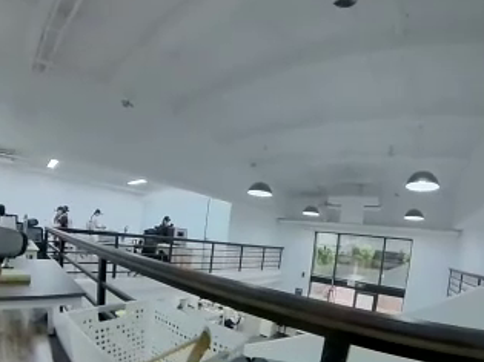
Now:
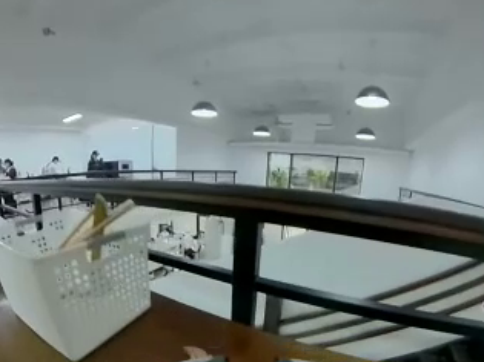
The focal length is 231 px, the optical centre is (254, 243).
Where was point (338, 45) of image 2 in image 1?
[387, 131]
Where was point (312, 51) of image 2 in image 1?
[362, 138]
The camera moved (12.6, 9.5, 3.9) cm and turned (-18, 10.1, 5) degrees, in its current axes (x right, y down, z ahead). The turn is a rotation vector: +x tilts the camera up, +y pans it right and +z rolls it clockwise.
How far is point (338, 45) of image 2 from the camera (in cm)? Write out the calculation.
Same point in image 1: (387, 131)
Lens distortion: too large to triangulate
Depth by eye ≈ 311.4 cm
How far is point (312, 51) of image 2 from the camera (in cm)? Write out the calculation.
Same point in image 1: (362, 138)
Lens distortion: too large to triangulate
Depth by eye ≈ 342.5 cm
